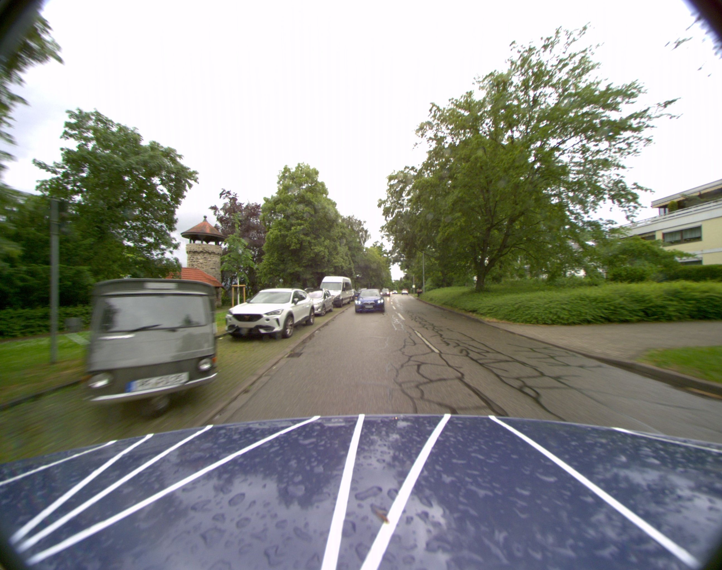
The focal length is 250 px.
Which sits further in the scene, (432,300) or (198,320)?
(432,300)

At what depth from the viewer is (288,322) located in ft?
25.3

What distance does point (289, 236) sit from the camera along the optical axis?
26.3 m

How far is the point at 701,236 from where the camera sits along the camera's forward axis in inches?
834

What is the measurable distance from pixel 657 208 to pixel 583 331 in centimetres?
3098

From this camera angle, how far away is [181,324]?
3.95 metres

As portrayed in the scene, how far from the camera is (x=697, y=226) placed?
70.5 ft

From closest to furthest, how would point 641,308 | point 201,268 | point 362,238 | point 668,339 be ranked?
point 668,339 < point 641,308 < point 201,268 < point 362,238

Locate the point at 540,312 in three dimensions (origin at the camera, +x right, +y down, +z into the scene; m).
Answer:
(7.12, 0.98, 10.14)

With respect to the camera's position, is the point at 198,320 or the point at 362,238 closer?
the point at 198,320

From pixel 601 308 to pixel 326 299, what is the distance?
39.8 feet

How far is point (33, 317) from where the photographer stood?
1147 cm

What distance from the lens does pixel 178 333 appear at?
3967 millimetres

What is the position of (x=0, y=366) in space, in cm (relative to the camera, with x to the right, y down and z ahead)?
(-703, 153, 493)

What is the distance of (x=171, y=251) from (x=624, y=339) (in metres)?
24.4

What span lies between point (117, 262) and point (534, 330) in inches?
965

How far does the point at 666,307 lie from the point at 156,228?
3005 cm

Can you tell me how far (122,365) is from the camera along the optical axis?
2.77 m

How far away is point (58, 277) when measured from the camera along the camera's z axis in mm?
11851

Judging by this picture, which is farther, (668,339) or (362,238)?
(362,238)

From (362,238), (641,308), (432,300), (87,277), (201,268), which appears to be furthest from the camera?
(362,238)

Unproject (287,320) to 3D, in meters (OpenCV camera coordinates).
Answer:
(-2.33, 1.01, 7.95)

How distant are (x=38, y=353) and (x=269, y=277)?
20.7m
